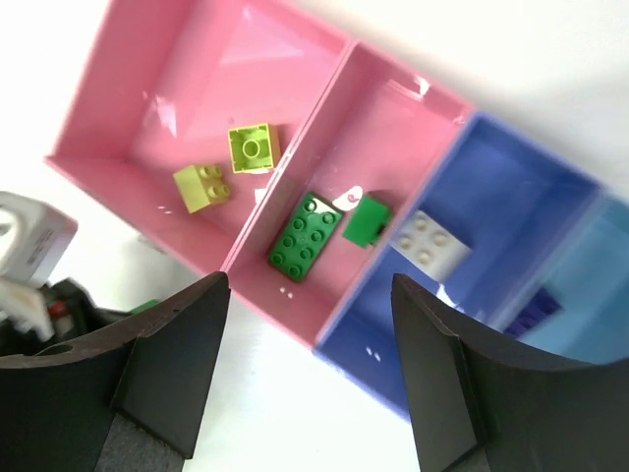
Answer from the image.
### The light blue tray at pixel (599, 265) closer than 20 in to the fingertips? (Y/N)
Y.

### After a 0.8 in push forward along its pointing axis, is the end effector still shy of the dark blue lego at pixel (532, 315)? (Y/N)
Y.

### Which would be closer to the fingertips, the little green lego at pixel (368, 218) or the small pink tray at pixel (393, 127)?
The little green lego.

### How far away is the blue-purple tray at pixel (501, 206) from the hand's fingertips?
7.0 in.

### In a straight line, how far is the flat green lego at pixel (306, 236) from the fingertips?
5.6 in.

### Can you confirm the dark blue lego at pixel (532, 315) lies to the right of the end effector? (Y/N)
Y.

